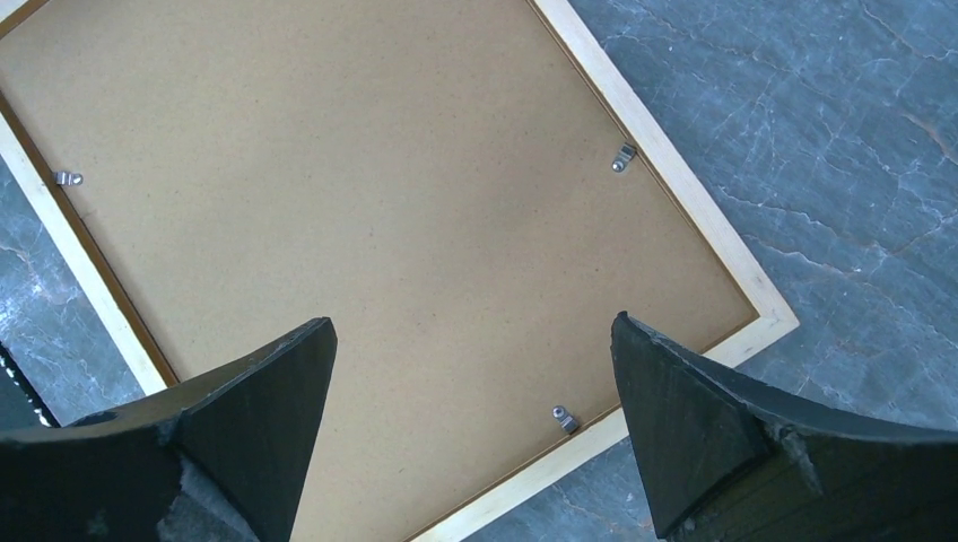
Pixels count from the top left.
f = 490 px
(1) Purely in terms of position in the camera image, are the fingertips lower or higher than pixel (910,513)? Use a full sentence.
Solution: In the camera image, the fingertips appear higher than pixel (910,513).
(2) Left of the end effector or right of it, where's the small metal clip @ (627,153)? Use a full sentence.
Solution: In this image, the small metal clip @ (627,153) sits on the gripper's right.
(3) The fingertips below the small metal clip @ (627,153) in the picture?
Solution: Yes.
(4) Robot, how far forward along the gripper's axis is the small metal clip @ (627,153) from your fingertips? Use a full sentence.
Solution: Depth-wise, along the approach, the small metal clip @ (627,153) lies in front of the fingers by 145 mm.
